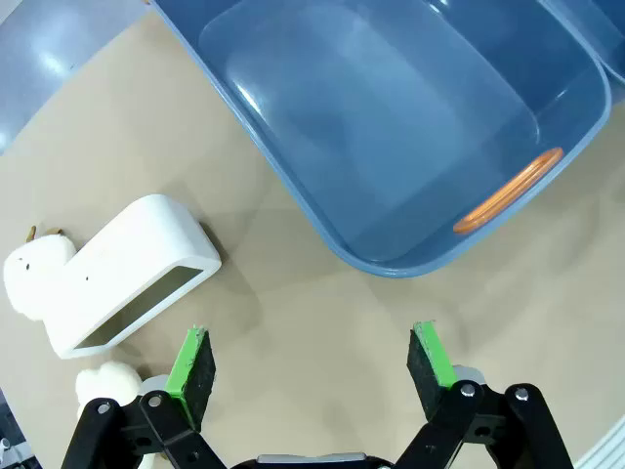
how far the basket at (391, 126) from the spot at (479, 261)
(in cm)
11.8 centimeters or so.
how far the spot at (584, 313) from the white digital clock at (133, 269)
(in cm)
32.5 centimeters or so.
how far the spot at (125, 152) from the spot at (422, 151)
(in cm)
24.8 centimeters or so.
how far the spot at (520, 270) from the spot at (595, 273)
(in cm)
7.6 centimeters or so.
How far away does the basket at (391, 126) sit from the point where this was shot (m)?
It's about 0.251 meters away.
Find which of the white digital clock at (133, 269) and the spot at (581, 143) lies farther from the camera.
The white digital clock at (133, 269) is the more distant one.
